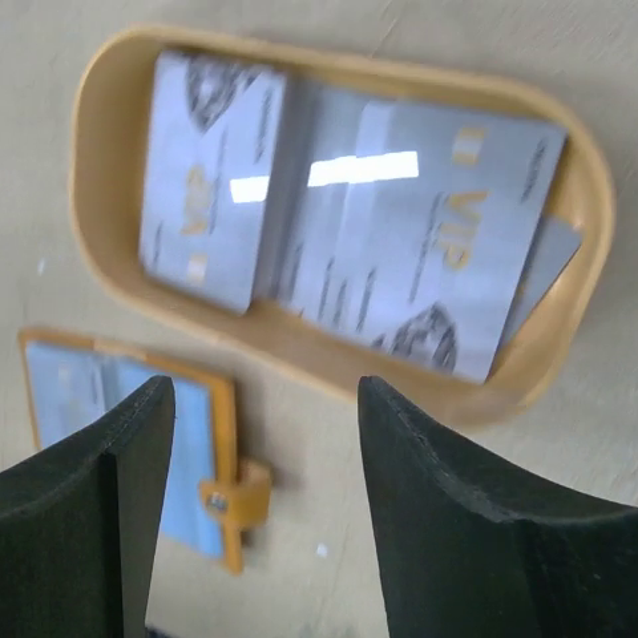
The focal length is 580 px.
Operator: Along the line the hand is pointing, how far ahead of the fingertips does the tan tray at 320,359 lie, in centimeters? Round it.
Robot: 4cm.
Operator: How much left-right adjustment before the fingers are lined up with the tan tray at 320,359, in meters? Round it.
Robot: 0.02m right.
